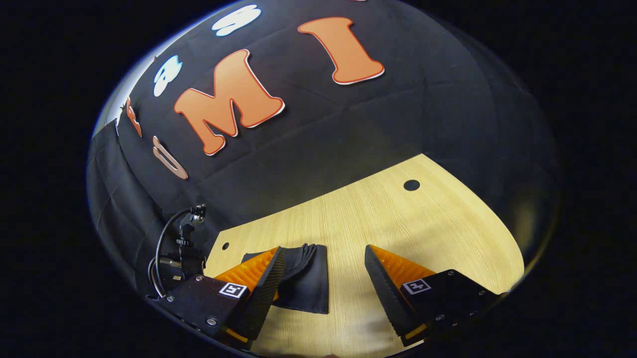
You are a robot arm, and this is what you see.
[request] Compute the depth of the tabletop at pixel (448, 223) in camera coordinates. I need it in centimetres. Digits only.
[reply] 29
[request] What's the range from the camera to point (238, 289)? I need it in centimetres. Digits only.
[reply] 6
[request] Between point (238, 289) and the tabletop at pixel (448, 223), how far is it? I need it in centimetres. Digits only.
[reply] 43
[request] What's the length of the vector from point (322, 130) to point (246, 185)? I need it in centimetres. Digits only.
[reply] 38
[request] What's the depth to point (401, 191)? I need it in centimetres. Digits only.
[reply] 47
